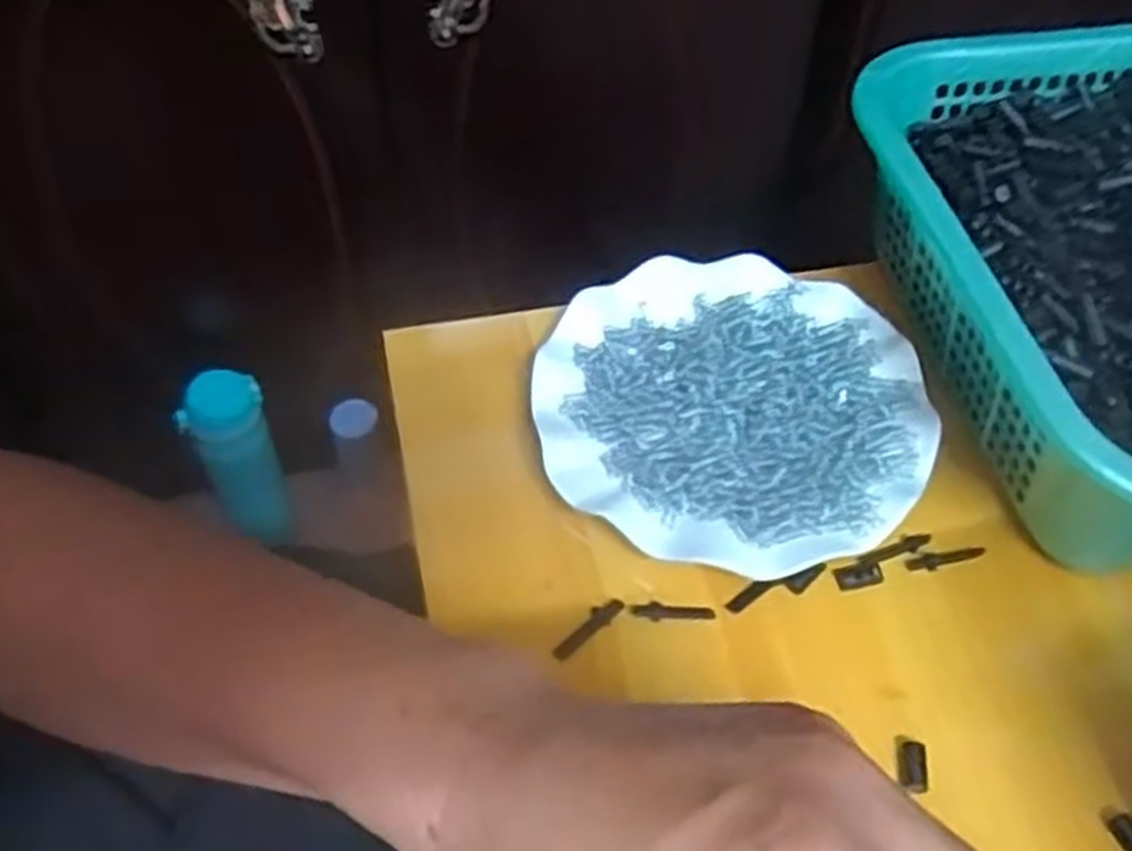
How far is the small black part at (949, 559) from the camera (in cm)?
45.9
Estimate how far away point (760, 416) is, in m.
0.482
